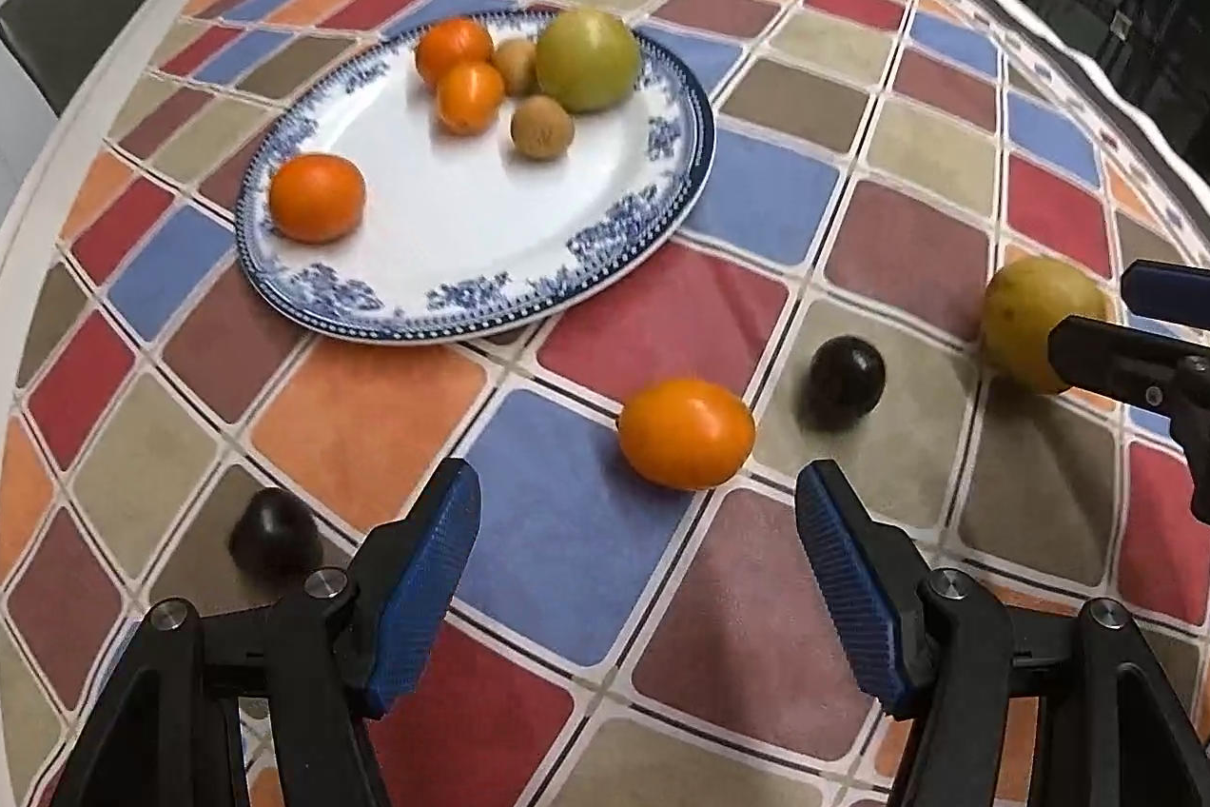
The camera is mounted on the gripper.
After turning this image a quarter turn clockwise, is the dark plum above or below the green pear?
above

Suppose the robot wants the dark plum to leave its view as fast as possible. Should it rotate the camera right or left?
right

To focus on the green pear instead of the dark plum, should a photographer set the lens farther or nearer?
farther

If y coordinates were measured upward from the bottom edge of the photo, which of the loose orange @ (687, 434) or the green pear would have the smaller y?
the loose orange

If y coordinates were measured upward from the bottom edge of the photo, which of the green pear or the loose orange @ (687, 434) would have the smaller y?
the loose orange

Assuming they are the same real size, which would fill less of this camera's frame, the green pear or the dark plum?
the green pear

